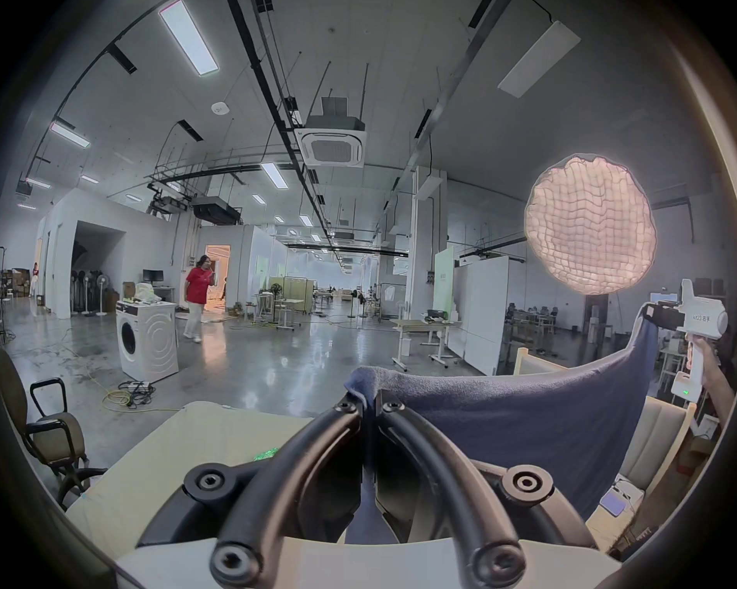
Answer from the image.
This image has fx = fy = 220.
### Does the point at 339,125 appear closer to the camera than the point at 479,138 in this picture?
yes

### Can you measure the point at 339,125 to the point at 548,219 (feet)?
9.4ft

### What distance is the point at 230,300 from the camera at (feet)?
20.6ft

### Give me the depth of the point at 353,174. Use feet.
21.9ft

